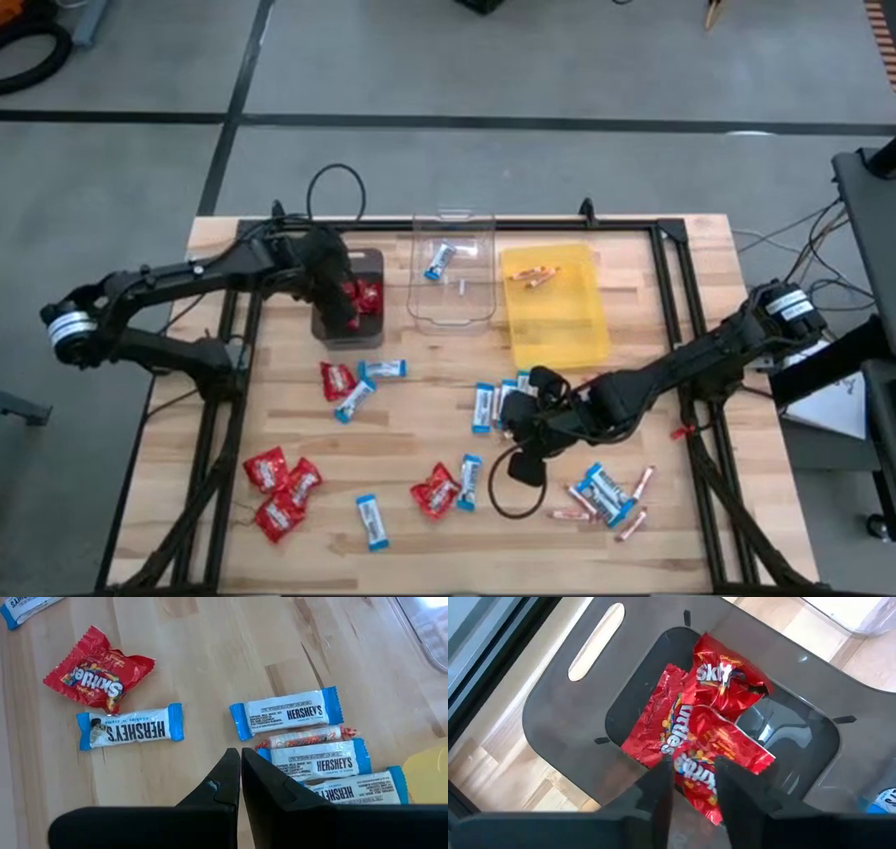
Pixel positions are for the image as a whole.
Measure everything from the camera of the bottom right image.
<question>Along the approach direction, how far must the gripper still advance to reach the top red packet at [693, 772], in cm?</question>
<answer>Around 5.1 cm forward.</answer>
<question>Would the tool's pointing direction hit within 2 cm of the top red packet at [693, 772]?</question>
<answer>no</answer>
